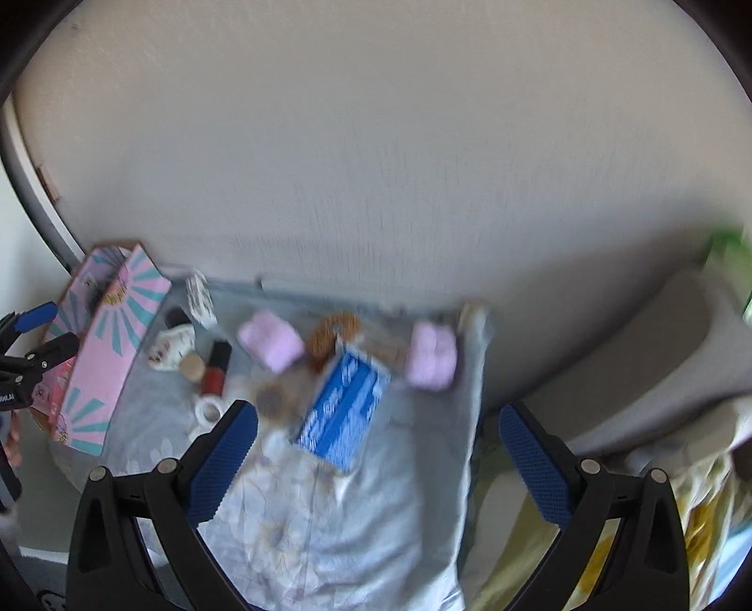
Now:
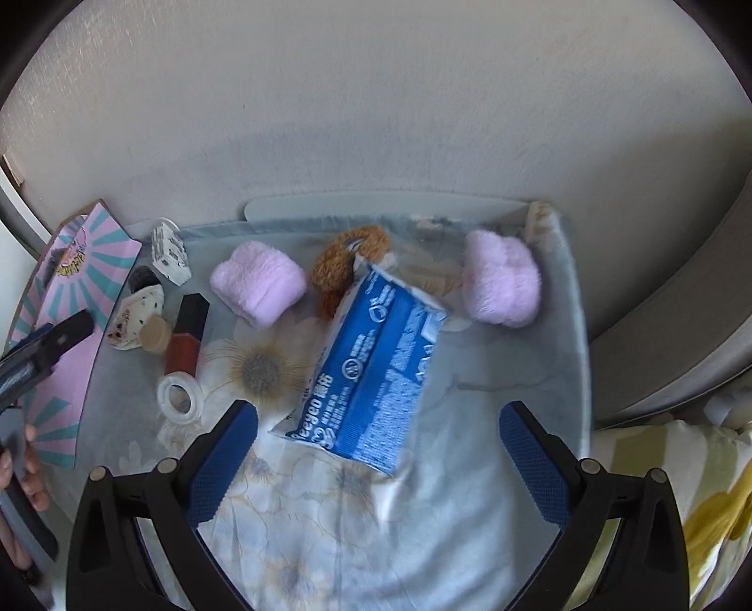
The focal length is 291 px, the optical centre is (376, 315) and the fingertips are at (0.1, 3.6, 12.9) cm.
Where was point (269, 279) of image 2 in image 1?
[279, 343]
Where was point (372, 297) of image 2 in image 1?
[344, 368]
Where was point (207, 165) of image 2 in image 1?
[236, 245]
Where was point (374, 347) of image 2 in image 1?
[343, 395]
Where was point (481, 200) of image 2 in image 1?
[430, 295]
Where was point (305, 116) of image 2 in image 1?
[312, 232]
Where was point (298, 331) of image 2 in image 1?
[295, 378]
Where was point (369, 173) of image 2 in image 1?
[353, 272]
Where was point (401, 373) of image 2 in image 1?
[357, 412]
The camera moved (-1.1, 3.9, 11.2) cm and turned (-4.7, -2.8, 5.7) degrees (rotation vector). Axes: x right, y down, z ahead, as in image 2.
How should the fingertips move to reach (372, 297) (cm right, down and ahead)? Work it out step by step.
In image 1: (344, 368)
Lens distortion: small
Corrected for the turn = (344, 368) rotated by (4.7, 2.8, -5.7) degrees = (363, 346)
Disparity in y = 346 - 297 = 49 px
Pixels from centre = 346 - 315 = 31 px
Depth = (focal length * move down - pixels from centre * move ahead) / disparity = (291 * 3.9 - 31 * 11.2) / 49 = (1134.9 - 347.2) / 49 = 787.7 / 49 = 16.1 cm
Right of the camera = (x - centre x) * depth / focal length = (372 - 376) * 16.1 / 291 = -0.2 cm
Down from the camera = (y - centre y) * depth / focal length = (297 - 315) * 16.1 / 291 = -1.0 cm
Offset = (right, down, depth) - fingertips = (-0.2, -1.0, 16.1) - (0.1, 3.6, 12.9) = (-0.3, -4.6, 3.2) cm
If I closed now, would that point be between the fingertips? no
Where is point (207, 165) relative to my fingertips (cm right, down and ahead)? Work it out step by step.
In image 1: (236, 245)
Lens distortion: too large to triangulate
Depth by eye ~ 20.1 cm
Right of the camera ~ -15.2 cm
Down from the camera ~ -13.5 cm
Offset = (right, down, depth) - fingertips = (-15.2, -13.5, 20.1) - (0.1, 3.6, 12.9) = (-15.3, -17.1, 7.2) cm
If I closed now, would that point be between the fingertips? no
